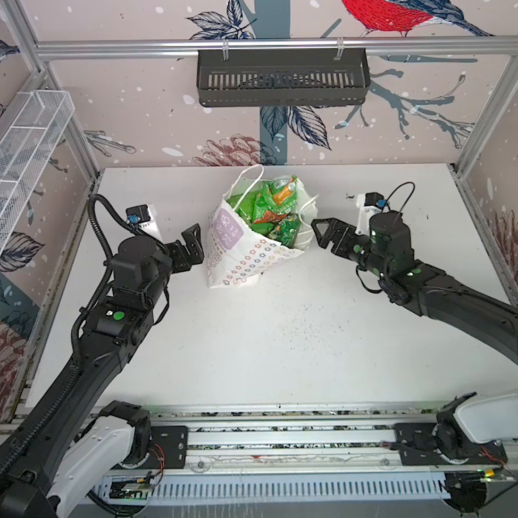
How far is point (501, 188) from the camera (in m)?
1.084
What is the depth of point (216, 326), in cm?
91.1
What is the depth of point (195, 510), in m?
0.684
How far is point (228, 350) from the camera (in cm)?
89.0
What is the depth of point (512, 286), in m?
1.018
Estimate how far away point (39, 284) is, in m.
0.994
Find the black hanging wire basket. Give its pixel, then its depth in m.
(252, 78), 1.076 m
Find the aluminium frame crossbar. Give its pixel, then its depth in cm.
(49, 48), 93.5 cm
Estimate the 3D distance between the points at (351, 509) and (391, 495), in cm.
7.8
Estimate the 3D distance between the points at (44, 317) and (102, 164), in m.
0.498
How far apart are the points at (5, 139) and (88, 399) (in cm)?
55.7
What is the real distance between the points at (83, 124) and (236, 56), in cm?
51.6
